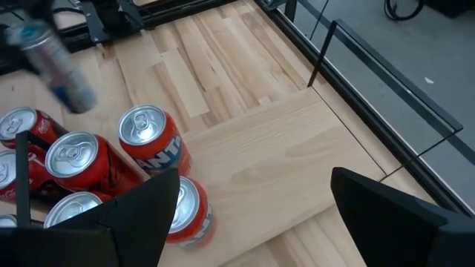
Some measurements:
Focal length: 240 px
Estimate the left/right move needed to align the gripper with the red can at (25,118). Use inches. For the red can at (25,118): 11.9 inches left.
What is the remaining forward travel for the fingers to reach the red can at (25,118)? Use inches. Still 8.8 inches.
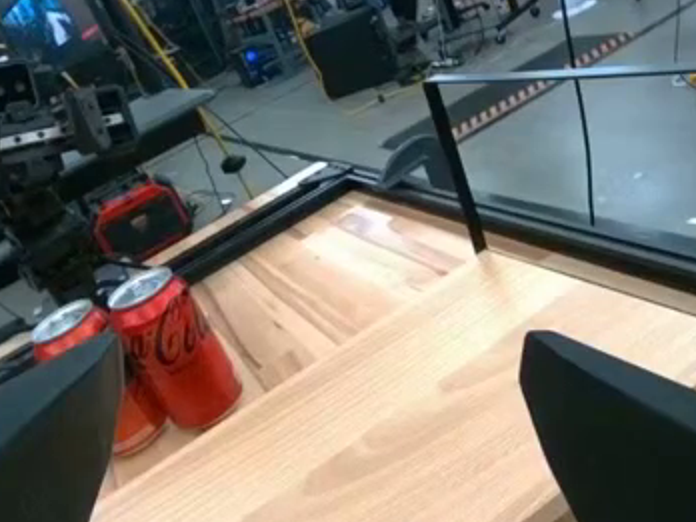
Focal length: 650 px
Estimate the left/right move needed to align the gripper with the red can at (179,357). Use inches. For the red can at (179,357): 3.1 inches left.
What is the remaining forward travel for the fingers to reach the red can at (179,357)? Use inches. Still 13.2 inches.
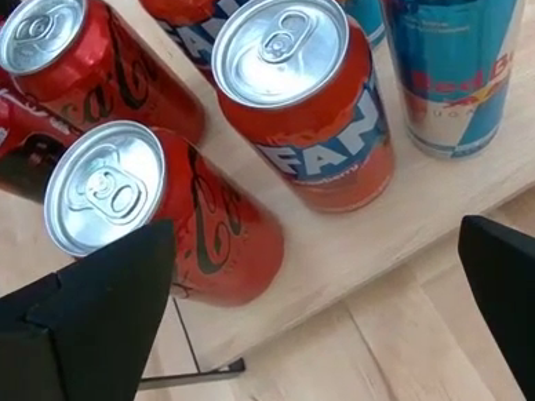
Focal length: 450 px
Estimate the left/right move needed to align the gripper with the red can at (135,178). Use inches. For the red can at (135,178): 2.5 inches left.
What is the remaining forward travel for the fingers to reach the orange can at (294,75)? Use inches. Still 2.6 inches.
